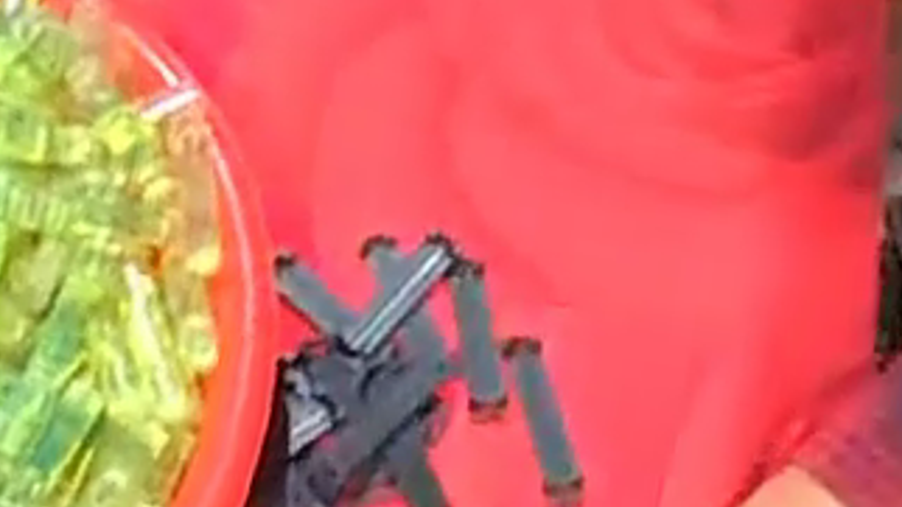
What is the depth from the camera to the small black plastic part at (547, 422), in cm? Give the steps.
Opposite edges: (518, 338), (570, 504)
Physical size across the line of sight ≈ 4.3 cm
Size in the image = √((570 - 518)² + (504 - 338)²) = 174 px
Focal length ≈ 1610 px
Distance from the camera = focal length · physical size / size in the image = 1610 · 4.3 / 174 = 39.8 cm
